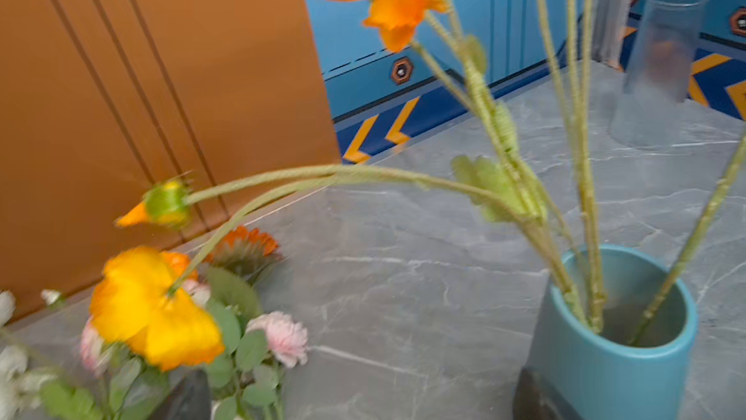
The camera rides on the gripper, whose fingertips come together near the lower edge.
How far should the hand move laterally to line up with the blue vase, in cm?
13.5 to the right

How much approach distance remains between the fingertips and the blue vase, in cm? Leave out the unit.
8.5

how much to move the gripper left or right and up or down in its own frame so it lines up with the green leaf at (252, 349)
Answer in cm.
10.7 to the left, 27.5 down

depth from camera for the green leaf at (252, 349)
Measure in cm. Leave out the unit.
43.2

